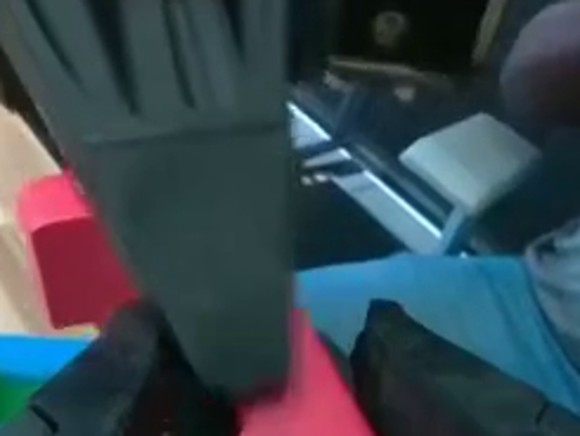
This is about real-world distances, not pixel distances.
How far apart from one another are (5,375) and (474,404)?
0.30 m

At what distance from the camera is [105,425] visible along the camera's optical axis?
0.07 metres

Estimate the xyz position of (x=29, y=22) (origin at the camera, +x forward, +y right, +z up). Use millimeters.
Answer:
(105, -37, 28)

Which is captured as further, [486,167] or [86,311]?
[486,167]

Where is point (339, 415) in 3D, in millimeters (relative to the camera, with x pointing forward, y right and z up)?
(90, 5, -23)

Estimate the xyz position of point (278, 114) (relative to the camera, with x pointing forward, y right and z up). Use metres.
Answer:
(0.106, -0.002, 0.014)

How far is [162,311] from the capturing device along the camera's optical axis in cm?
9.9

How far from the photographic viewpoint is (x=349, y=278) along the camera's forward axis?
78.9 centimetres

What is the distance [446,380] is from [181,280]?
3.3cm

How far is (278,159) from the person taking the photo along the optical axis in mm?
103

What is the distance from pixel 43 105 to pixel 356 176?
2.14m

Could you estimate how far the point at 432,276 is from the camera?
2.661ft

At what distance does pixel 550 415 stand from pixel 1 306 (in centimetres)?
35.7

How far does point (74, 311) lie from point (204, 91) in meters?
0.04

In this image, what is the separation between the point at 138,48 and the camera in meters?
0.11

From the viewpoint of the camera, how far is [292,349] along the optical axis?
95 mm

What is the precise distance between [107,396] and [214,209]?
3.3 centimetres

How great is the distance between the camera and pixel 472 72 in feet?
0.63

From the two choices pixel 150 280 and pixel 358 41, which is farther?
pixel 358 41

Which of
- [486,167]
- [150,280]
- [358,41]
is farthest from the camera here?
[486,167]

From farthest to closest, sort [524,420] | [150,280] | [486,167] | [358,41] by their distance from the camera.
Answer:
[486,167]
[358,41]
[150,280]
[524,420]

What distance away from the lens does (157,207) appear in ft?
0.32

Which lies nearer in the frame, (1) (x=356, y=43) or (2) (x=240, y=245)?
(2) (x=240, y=245)
